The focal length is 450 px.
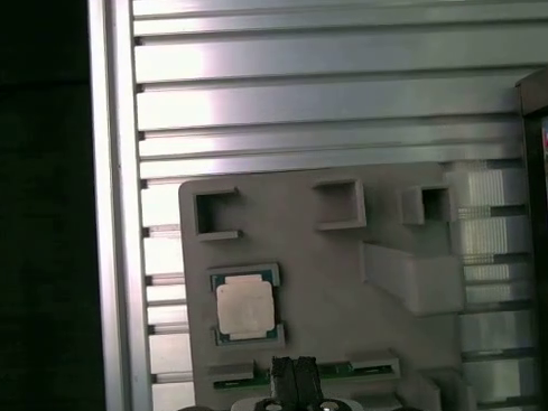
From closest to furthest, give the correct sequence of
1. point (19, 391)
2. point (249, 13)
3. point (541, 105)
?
1. point (541, 105)
2. point (249, 13)
3. point (19, 391)

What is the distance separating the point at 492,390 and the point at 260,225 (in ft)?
0.777

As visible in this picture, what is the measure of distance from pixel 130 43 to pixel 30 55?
1.014m

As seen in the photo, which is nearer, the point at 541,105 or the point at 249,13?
the point at 541,105

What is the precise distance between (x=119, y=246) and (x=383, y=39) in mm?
280

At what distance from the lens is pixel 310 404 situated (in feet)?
0.388

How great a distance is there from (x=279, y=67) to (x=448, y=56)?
14.3cm

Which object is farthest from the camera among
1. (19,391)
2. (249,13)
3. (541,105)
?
(19,391)

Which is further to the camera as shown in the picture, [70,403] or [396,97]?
[70,403]

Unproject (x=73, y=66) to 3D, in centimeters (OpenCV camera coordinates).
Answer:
(-54.2, -37.5, 117.9)

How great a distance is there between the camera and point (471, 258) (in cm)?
37.2

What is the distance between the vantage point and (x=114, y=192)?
363 millimetres

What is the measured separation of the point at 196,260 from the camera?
0.358 metres

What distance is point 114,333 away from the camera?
1.176 ft

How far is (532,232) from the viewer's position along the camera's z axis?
0.356m

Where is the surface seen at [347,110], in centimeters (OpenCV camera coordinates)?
(6.1, -7.9, 37.0)

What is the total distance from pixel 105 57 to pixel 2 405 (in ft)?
3.924

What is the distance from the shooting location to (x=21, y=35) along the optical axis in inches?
46.36

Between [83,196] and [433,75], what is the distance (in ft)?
3.422

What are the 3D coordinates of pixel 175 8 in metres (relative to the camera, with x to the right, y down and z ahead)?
(-0.083, -0.165, 0.367)

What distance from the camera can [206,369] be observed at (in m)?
0.354

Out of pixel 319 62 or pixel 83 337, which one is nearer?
pixel 319 62

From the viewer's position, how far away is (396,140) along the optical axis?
0.371m
